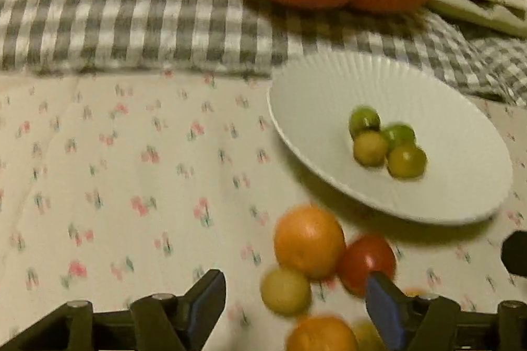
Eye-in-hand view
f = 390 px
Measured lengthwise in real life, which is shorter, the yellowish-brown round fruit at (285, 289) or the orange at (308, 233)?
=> yellowish-brown round fruit
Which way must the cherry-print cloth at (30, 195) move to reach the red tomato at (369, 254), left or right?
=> right
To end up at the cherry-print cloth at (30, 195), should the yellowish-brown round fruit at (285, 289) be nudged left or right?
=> left
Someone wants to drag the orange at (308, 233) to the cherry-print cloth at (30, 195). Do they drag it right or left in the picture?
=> left
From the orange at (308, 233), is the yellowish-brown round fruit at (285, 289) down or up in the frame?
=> down
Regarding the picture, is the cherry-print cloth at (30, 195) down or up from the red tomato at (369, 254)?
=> up
